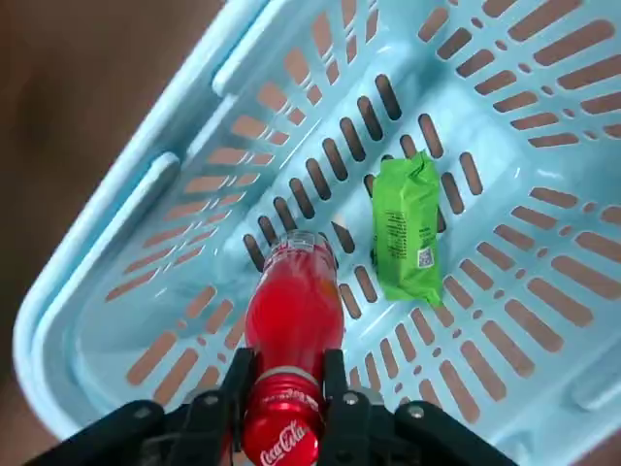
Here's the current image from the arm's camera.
Prompt: Where would the green snack be in the camera's coordinate system (x right, y down, z forward)? Give x, y, z in cm.
Response: [6.8, -3.6, 27.0]

